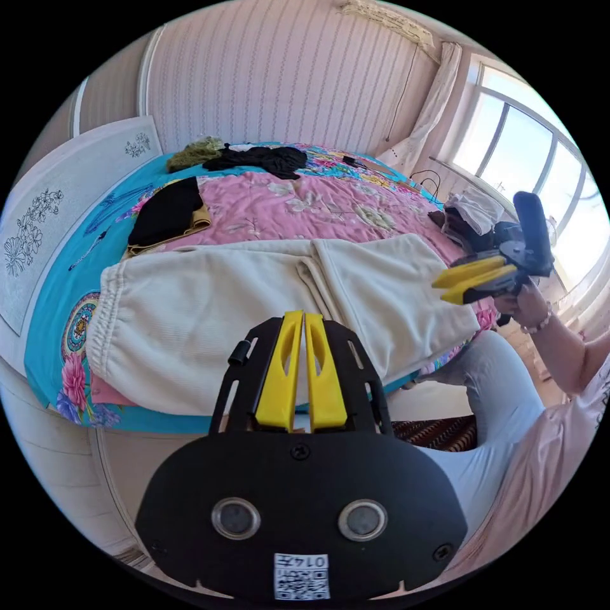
Say the depth of the spot at pixel (259, 170).
A: 2870 mm
B: 1762 mm
C: 664 mm
D: 1082 mm
C
I need to know: is the spot at pixel (315, 438) over 30 mm from the camera?
A: Yes
B: No
A
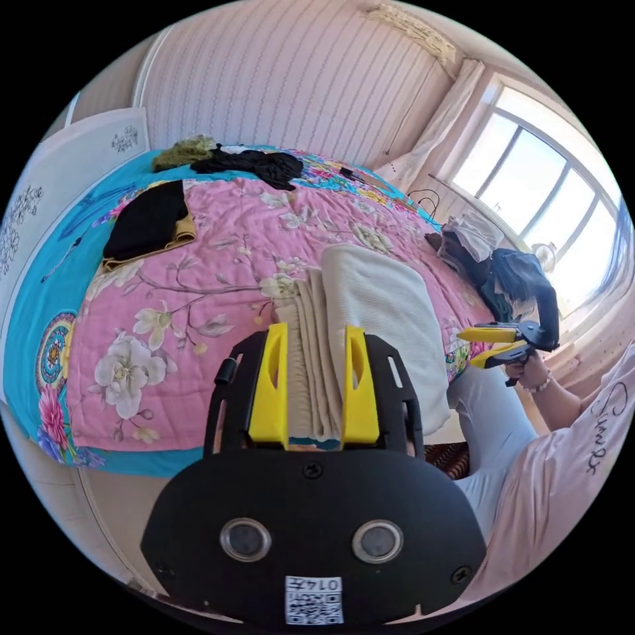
Say the depth of the spot at pixel (374, 172).
A: 2705 mm
B: 1550 mm
C: 4720 mm
D: 8238 mm
B
I need to know: is the spot at pixel (350, 177) over 2100 mm from the camera?
A: Yes
B: No
B
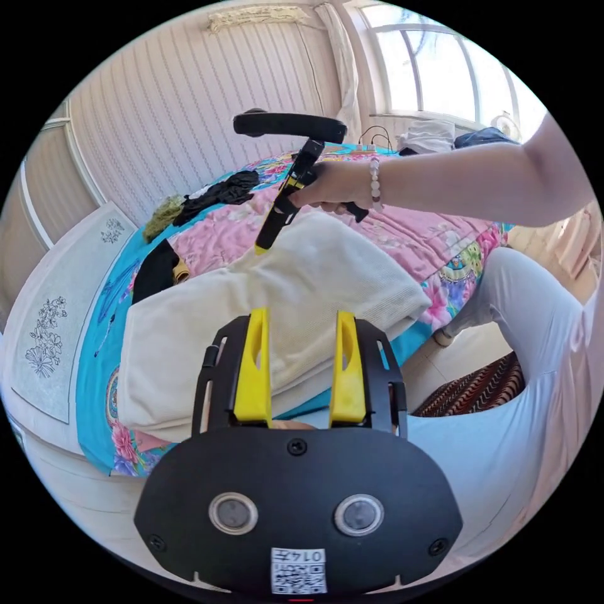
Say the depth of the spot at pixel (304, 222).
A: 72 mm
B: 328 mm
C: 154 mm
D: 34 mm
B
I need to know: is the spot at pixel (457, 285) over 240 mm from the camera?
A: Yes
B: No
A
